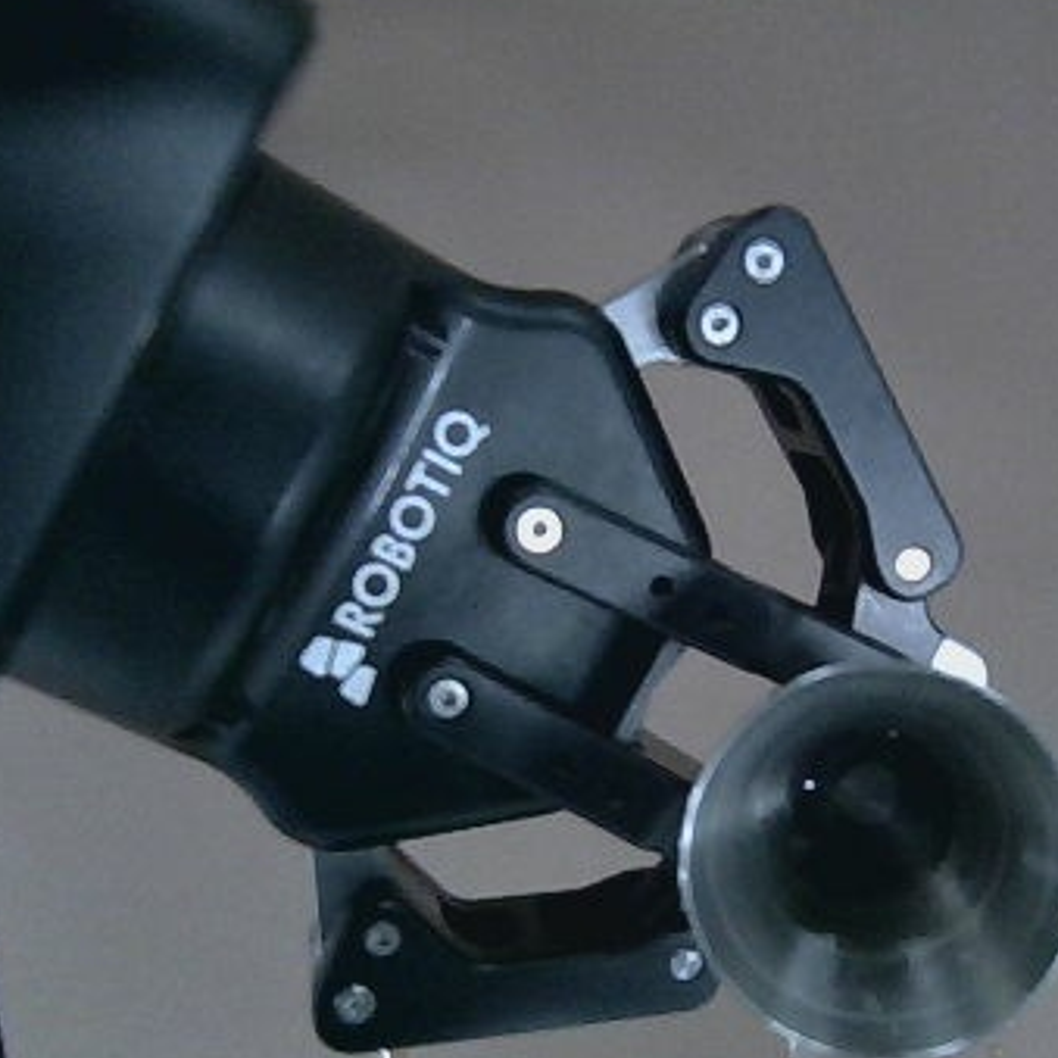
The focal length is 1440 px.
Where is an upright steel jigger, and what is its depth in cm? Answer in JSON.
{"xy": [884, 859], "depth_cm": 20.7}
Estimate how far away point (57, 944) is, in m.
0.445
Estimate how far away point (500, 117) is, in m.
0.426
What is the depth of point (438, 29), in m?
0.426
